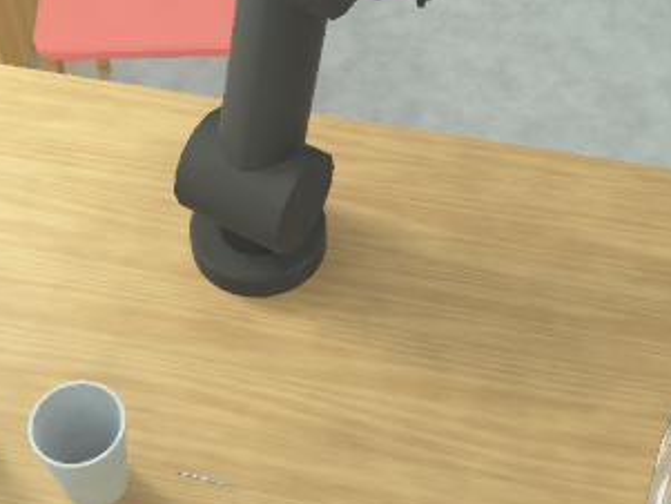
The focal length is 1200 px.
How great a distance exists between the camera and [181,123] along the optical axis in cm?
130.8

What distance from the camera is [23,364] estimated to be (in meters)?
1.13

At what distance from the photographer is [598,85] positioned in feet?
8.53

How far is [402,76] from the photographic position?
8.565 ft

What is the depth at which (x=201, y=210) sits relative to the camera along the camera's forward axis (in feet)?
3.68

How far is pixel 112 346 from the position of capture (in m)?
1.14

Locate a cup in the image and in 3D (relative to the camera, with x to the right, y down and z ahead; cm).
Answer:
(79, 438), at (-22.4, 16.2, 104.9)
